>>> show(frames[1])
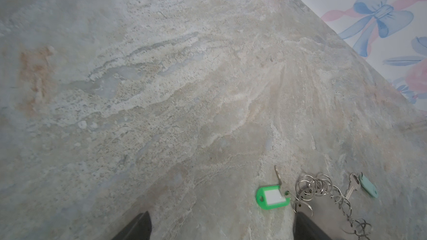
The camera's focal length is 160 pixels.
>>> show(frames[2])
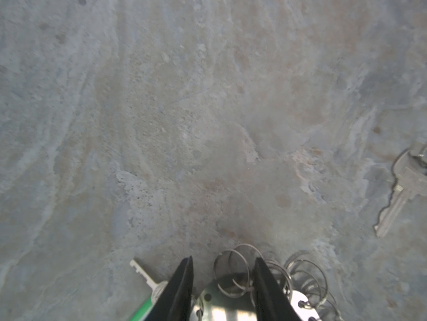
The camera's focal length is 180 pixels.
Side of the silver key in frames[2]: right.
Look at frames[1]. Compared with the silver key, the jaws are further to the left in the image.
